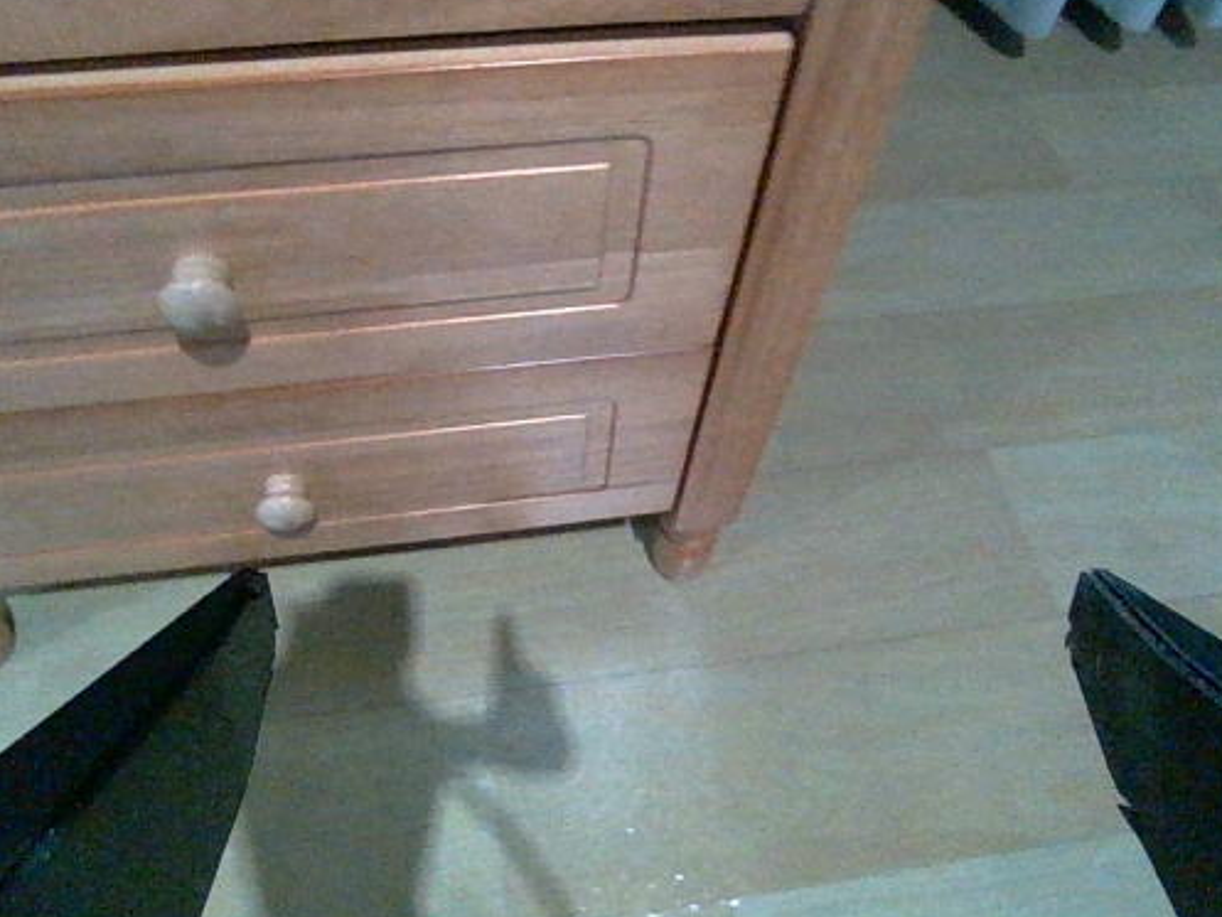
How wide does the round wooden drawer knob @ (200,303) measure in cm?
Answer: 2.3cm
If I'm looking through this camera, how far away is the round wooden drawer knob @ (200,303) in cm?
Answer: 30.7cm
